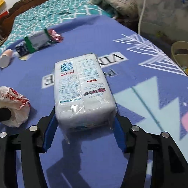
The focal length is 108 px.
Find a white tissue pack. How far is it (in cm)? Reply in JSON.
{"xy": [82, 90], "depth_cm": 11.1}
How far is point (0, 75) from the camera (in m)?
0.305
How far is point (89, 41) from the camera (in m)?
0.294
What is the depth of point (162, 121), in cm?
10.0
